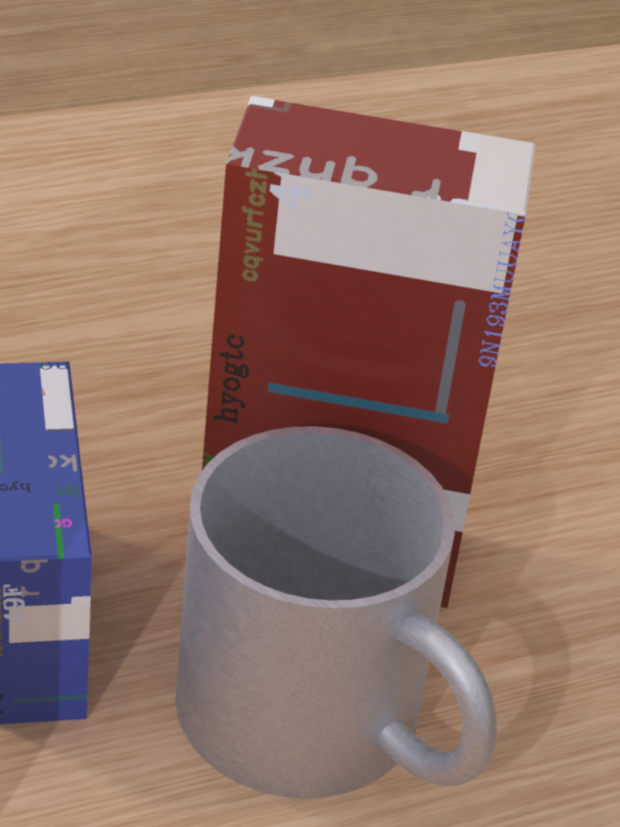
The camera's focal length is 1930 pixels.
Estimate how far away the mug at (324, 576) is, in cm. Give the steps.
Actual span: about 11.3 cm
Opposite edges: (311, 426), (343, 793)
Apparent span = sqrt((343 - 311)^2 + (793 - 426)^2) = 368 px
Distance = focal length * actual span / apparent span = 1930 * 11.3 / 368 = 59.3 cm
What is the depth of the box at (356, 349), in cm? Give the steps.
Actual span: about 8.8 cm
Opposite edges: (213, 321), (493, 376)
Apparent span = sqrt((493 - 213)^2 + (376 - 321)^2) = 285 px
Distance = focal length * actual span / apparent span = 1930 * 8.8 / 285 = 59.6 cm
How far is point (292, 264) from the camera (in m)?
0.58
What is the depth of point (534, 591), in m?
0.67
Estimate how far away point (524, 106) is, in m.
0.92
